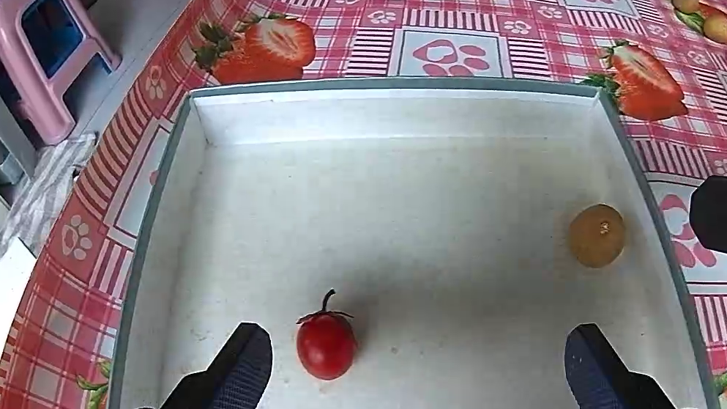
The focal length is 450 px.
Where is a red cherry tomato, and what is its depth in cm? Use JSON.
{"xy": [325, 343], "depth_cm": 14.7}
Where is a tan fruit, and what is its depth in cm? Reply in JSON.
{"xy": [597, 231], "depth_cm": 18.1}
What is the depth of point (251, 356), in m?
0.10
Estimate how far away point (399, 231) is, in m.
0.20
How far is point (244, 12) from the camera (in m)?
0.28
